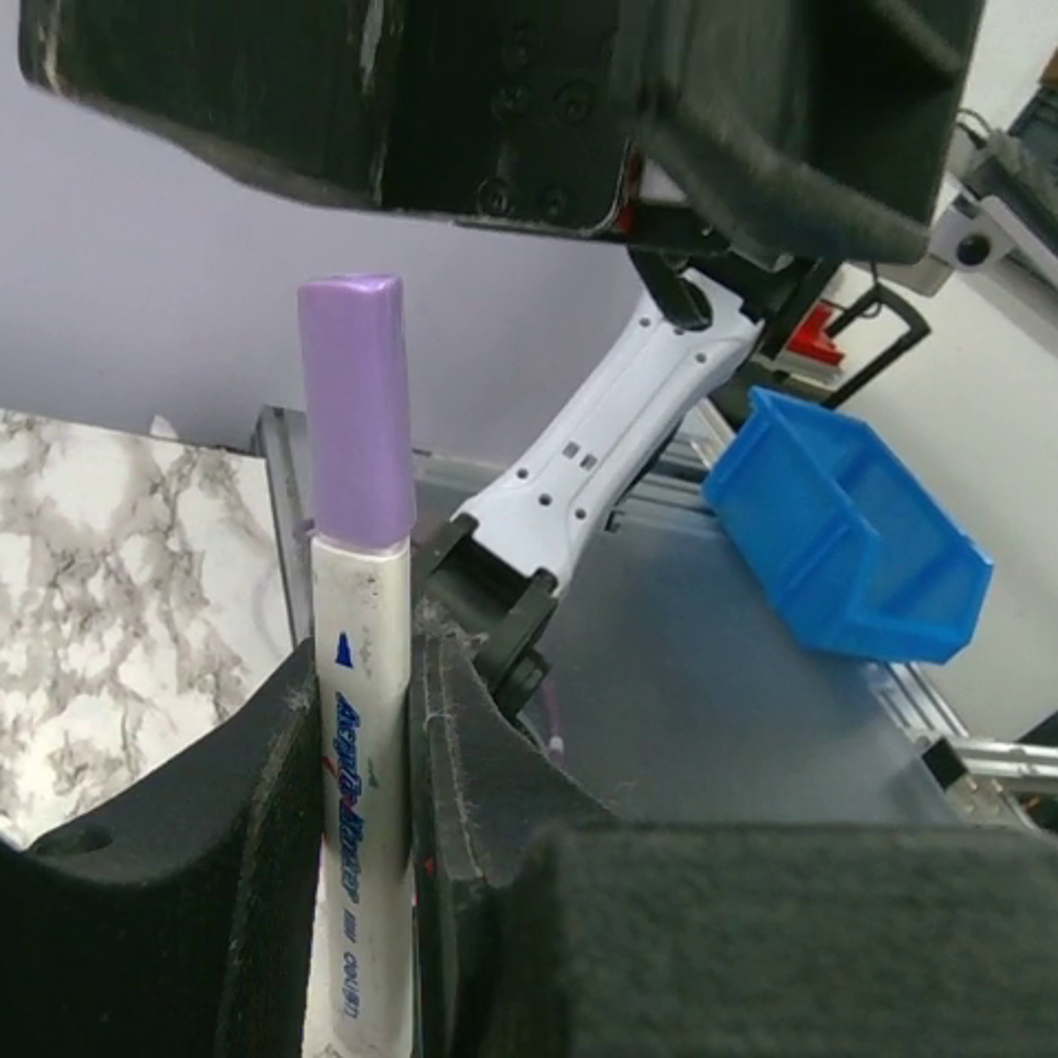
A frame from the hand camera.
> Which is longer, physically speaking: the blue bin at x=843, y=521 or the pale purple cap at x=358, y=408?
blue bin
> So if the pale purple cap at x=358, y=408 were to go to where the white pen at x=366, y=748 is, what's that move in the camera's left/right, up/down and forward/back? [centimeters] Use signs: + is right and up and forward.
+0.0, -4.1, +1.3
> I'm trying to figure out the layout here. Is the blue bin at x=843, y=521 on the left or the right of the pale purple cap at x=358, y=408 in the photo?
right
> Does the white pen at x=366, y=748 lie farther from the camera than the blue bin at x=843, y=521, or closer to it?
closer
